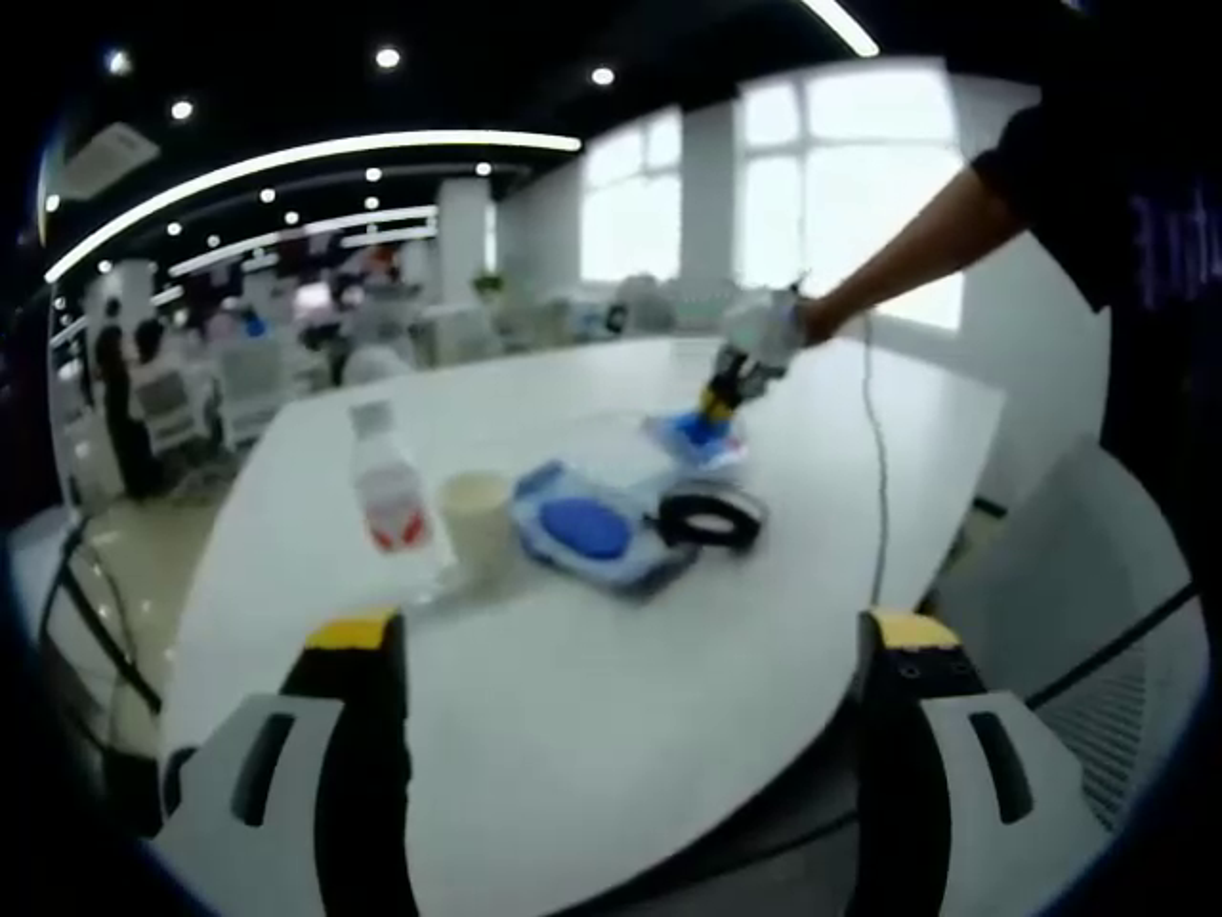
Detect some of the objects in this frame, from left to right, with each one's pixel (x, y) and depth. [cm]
- gray chair: [369, 363]; 205.8 cm
- gray chair: [386, 316]; 263.6 cm
- clear plastic bottle: [388, 486]; 25.2 cm
- gray chair: [459, 333]; 284.6 cm
- beige paper cup: [474, 507]; 29.8 cm
- gray chair: [552, 325]; 313.2 cm
- blue wet wipes pack: [562, 516]; 40.5 cm
- gray chair: [650, 308]; 246.0 cm
- blue wet wipes pack: [695, 442]; 48.3 cm
- gray chair: [699, 306]; 171.6 cm
- black tape roll: [732, 518]; 42.3 cm

